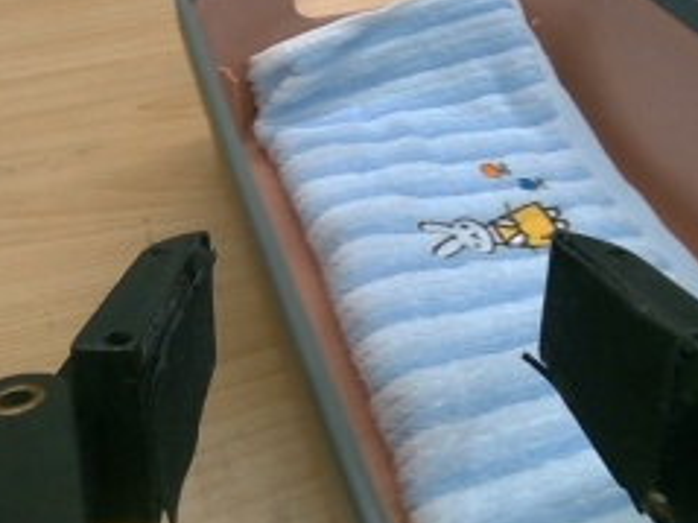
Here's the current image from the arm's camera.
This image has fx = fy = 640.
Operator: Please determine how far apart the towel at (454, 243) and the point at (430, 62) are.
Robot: 100 millimetres
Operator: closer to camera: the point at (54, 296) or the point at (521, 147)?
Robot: The point at (54, 296)
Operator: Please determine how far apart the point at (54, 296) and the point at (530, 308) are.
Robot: 181 millimetres
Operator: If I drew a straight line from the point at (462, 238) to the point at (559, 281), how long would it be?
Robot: 148 millimetres
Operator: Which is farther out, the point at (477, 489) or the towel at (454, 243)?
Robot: The towel at (454, 243)
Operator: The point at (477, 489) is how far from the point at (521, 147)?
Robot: 159 millimetres
